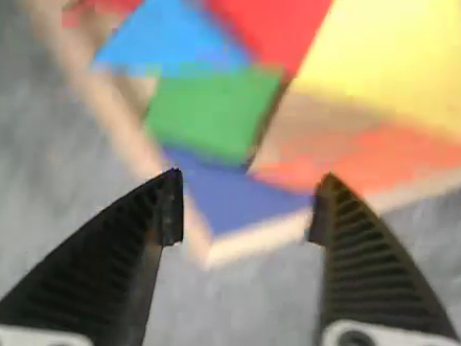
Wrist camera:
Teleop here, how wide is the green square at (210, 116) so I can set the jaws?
Around 1.4 inches, I'd say.
